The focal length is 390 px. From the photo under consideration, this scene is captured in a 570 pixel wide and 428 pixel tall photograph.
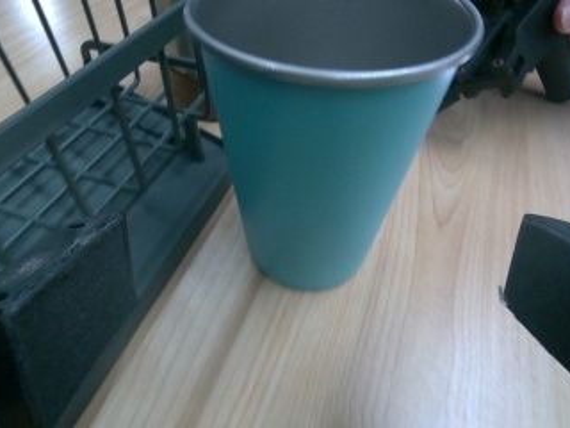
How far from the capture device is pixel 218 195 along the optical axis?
20.7 centimetres

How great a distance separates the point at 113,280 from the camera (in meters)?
0.078

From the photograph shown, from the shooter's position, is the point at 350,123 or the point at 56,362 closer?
the point at 56,362

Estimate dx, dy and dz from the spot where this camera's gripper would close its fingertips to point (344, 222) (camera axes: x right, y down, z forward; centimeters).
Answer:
(1.2, -0.5, 2.5)

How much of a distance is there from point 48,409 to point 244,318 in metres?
0.110

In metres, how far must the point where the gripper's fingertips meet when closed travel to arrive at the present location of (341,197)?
0.021

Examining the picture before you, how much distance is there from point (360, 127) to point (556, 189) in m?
0.189

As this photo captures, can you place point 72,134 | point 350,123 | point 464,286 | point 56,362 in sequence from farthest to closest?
point 72,134, point 464,286, point 350,123, point 56,362

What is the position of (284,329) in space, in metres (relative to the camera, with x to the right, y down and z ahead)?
(0.000, 0.049, 0.166)

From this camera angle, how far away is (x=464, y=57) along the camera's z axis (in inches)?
3.91

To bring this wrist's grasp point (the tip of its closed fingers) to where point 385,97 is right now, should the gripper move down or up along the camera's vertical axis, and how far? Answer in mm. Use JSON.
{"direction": "up", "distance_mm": 37}

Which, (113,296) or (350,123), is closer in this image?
(113,296)

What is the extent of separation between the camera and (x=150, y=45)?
0.145 m

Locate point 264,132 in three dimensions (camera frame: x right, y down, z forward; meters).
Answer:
(-0.006, -0.023, 0.112)

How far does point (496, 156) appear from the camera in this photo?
0.248 m

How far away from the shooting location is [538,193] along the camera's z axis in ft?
0.740

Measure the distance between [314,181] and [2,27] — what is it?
393 millimetres

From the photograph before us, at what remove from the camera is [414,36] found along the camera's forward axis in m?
0.142

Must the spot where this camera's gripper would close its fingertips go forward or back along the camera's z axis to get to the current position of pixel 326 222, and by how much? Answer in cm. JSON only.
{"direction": "forward", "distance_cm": 2.3}

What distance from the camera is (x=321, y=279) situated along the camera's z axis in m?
0.170

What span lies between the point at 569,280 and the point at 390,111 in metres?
0.055

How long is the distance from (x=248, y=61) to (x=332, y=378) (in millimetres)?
121

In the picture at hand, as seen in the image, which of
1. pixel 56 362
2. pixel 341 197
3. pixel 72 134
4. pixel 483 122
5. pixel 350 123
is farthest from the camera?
pixel 483 122

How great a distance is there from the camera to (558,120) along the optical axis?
276mm

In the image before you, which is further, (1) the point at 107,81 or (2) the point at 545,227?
(1) the point at 107,81

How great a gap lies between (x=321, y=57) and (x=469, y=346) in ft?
0.453

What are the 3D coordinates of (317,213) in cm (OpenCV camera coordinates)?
(1.1, 0.0, 13.3)
